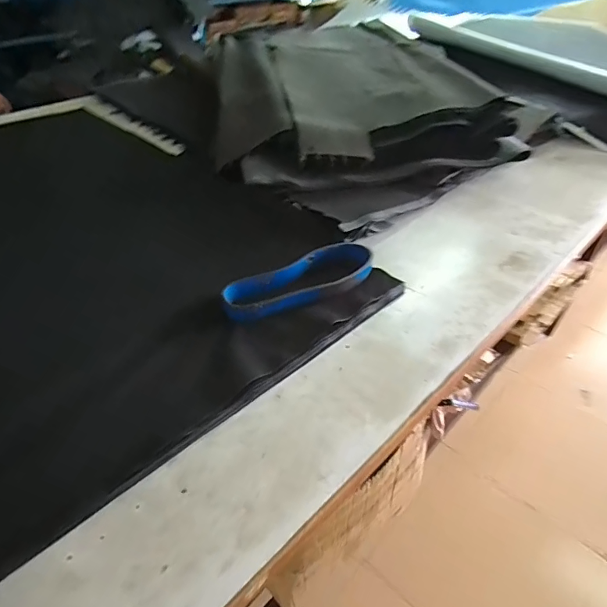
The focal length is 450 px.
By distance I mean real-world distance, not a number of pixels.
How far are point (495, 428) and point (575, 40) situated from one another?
1420mm

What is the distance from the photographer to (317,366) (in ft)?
2.434

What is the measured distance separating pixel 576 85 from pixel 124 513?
176.4cm

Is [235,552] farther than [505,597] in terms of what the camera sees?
No

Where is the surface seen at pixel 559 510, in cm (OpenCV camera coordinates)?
(83.2, 67.1, 146.2)

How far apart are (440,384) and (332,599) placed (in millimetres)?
1031

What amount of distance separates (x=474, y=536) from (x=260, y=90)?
5.190 feet

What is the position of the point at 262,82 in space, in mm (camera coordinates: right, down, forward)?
(-128, -690, 1408)

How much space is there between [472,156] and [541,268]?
419 mm

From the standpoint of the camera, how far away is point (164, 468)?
601 mm

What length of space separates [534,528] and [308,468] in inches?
49.00

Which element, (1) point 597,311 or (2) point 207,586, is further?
(1) point 597,311

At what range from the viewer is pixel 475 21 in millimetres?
1783

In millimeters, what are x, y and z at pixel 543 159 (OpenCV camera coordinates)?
(745, -447, 1399)

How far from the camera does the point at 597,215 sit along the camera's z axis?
1.108m

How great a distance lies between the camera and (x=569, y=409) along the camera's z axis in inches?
66.03

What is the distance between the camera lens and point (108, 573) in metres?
0.502

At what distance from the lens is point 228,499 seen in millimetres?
576

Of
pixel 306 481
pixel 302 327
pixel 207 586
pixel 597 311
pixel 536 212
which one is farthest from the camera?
pixel 597 311

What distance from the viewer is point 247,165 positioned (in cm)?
115.5

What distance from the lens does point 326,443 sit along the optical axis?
64.2 centimetres

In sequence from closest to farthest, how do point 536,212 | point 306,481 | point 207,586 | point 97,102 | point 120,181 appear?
point 207,586 → point 306,481 → point 536,212 → point 120,181 → point 97,102

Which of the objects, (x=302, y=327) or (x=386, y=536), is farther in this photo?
(x=386, y=536)
